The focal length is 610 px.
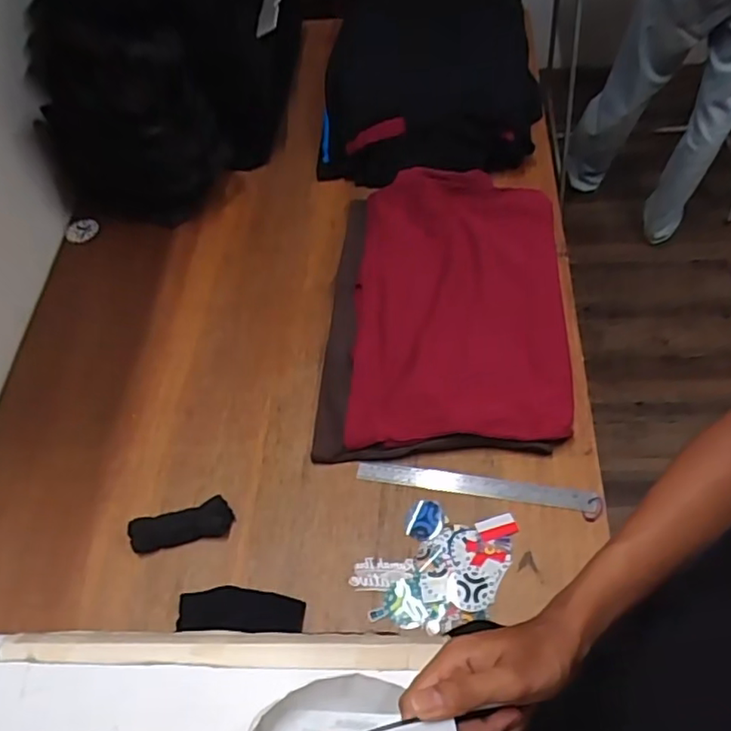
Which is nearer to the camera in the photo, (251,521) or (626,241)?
(251,521)

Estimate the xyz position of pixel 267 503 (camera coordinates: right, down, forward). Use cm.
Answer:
(-12.9, 19.6, 84.1)

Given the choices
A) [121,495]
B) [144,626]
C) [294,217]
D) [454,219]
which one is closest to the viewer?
[144,626]

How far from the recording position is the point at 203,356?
100.9cm

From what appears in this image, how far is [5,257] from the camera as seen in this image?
3.659ft

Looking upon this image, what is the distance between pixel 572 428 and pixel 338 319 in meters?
0.392

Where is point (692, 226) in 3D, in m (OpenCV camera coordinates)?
(1.196, -0.492, 2.164)

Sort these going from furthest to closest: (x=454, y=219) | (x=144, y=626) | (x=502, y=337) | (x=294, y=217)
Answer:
(x=294, y=217) > (x=454, y=219) > (x=502, y=337) > (x=144, y=626)

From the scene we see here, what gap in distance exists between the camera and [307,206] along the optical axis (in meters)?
1.227

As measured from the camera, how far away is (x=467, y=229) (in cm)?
108.0

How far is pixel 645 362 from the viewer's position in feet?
6.022

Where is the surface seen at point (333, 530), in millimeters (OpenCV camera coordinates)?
(-39, 226, 804)

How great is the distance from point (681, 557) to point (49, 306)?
3.584 feet

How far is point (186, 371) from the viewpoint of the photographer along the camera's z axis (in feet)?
3.256

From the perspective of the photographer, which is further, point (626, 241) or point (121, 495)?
point (626, 241)

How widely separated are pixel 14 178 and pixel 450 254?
720 mm

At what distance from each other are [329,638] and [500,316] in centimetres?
60.1

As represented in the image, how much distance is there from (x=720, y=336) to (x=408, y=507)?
155.0 cm

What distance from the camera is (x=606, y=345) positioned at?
1.862 meters

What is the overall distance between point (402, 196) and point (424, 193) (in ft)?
0.122

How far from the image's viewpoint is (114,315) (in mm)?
1115

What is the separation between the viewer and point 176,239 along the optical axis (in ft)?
4.041

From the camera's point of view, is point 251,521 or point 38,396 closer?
point 251,521
